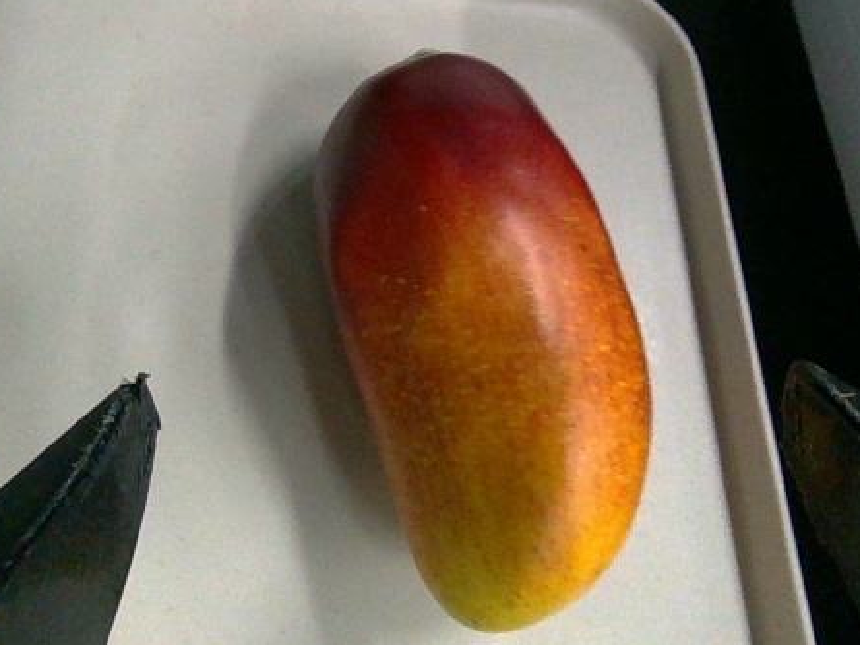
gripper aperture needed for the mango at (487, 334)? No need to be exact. 53 mm
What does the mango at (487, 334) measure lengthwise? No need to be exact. 105 mm
